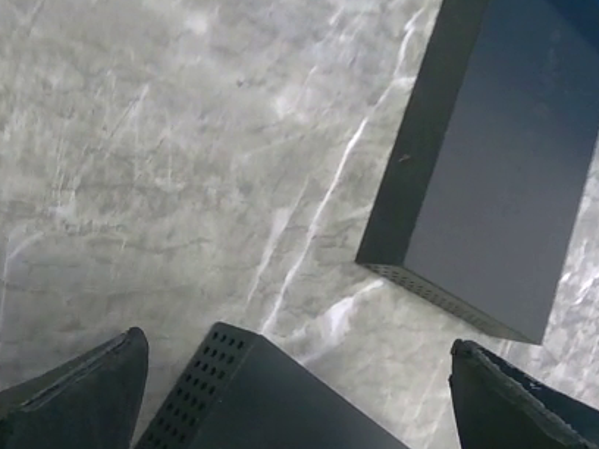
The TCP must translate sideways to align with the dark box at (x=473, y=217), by 6.3 cm right.
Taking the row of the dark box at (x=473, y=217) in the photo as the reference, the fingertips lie below it.
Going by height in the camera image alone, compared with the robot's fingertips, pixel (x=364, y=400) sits lower.
